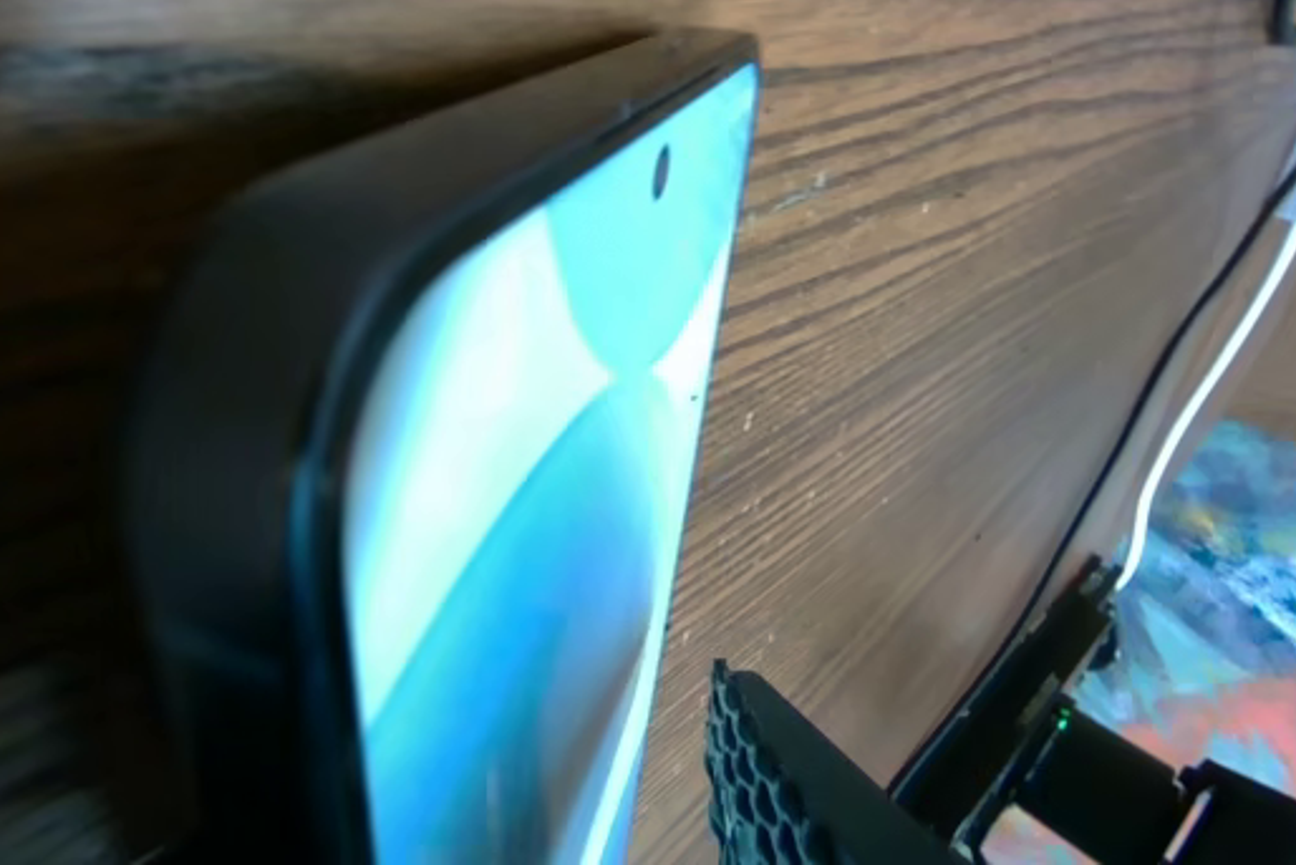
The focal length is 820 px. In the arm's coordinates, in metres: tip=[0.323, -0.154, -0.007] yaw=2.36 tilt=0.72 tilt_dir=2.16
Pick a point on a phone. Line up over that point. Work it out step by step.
Phone: at (424, 389)
Where the gripper would land: (561, 702)
Gap right in the picture ≈ -0.020 m
Gap up in the picture ≈ 0.055 m
Picture right, in the arm's axes = (cos(yaw), sin(yaw)) = (cos(2.36), sin(2.36)) = (-0.710, 0.704)
Picture up, in the arm's axes = (-sin(yaw), cos(yaw)) = (-0.704, -0.710)
Move = gap right × picture right + gap up × picture up = -0.020 × (-0.710, 0.704) + 0.055 × (-0.704, -0.710) = (-0.025, -0.053) m
New position = tip + move = (0.323, -0.154) + (-0.025, -0.053) = (0.298, -0.207) m
Distance to move = √((-0.025)² + (-0.053)²) = 0.059 m
Lined up before the move (within 0.02 m)? 0.059 ≥ 0.02, so no
